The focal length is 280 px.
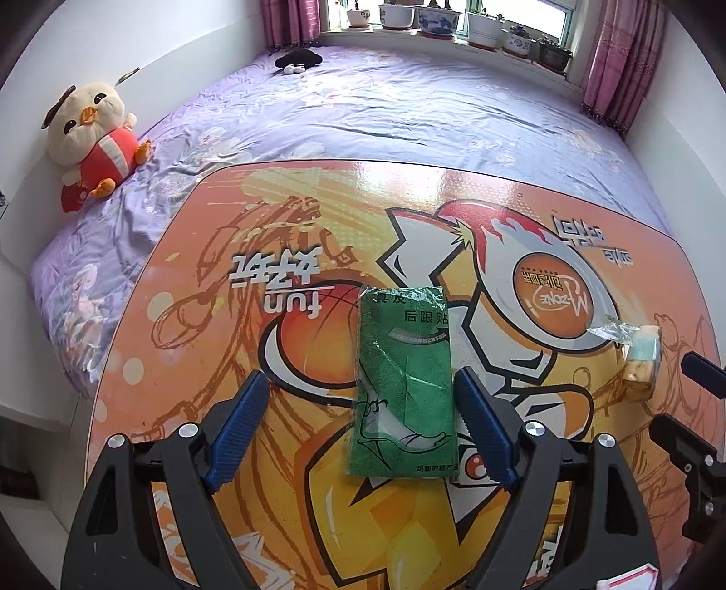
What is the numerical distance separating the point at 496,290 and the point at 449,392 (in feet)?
0.221

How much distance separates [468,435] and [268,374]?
0.316ft

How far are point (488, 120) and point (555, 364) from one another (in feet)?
3.095

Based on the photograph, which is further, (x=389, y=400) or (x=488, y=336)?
(x=488, y=336)

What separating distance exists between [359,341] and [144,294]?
0.496ft

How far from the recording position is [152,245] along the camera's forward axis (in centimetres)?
47.6

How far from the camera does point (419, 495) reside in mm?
95

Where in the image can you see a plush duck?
(91, 136)

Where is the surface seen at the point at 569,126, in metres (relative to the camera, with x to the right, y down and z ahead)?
(0.900, -0.748, 0.780)

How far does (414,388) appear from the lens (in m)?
0.110

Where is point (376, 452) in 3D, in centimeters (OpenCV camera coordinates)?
(0.6, 6.2, 10.0)

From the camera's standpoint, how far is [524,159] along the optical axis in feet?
2.095

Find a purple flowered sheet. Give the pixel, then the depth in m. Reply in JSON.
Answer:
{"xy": [408, 113], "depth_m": 0.727}

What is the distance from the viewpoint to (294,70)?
953mm

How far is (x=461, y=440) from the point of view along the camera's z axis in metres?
0.106

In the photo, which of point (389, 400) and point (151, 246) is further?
point (151, 246)

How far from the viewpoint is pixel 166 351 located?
12.9cm

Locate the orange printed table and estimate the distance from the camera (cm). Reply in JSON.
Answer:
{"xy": [181, 363], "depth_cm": 12.6}

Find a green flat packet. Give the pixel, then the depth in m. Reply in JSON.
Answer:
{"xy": [404, 386], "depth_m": 0.111}

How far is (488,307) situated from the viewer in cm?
13.8

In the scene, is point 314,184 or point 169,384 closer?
point 169,384
